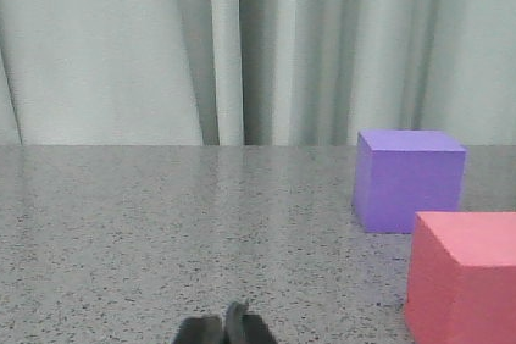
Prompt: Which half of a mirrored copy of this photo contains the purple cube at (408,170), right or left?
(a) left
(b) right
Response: (a)

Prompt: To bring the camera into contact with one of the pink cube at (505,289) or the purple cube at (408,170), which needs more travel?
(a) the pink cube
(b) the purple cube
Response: (b)

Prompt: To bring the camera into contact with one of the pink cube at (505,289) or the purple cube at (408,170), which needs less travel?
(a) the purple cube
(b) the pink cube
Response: (b)

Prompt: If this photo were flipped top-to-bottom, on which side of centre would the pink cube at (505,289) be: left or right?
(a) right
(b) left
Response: (a)

